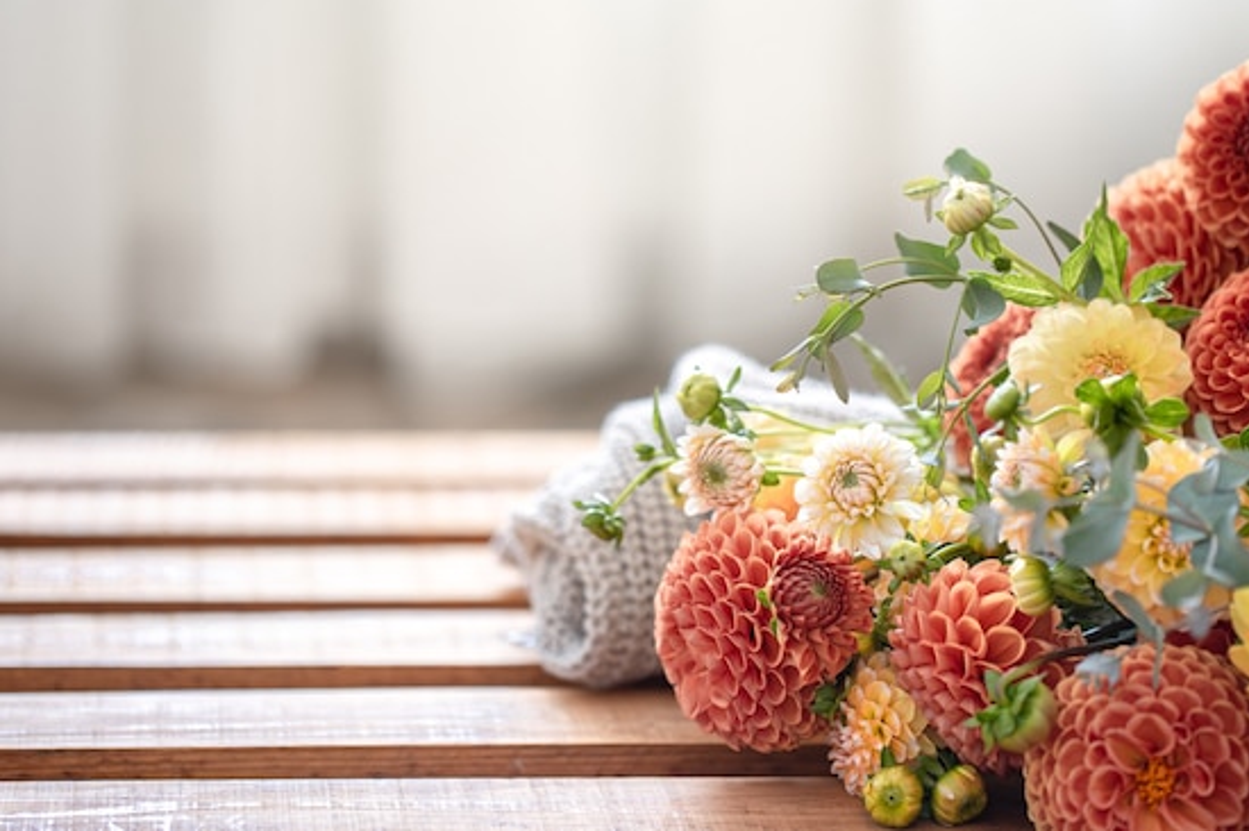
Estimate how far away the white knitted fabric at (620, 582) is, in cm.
165.9
